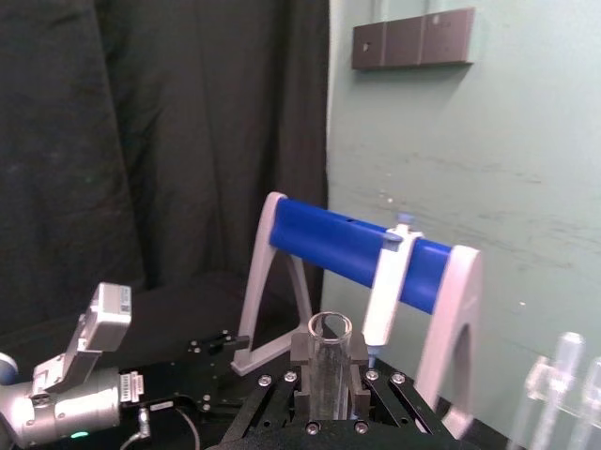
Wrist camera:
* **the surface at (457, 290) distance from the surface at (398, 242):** 69 mm
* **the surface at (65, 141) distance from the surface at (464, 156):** 729 mm
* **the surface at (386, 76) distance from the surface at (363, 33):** 101 mm
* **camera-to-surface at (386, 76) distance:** 804 mm
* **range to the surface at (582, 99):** 567 mm
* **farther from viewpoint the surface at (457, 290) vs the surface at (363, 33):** The surface at (363, 33)
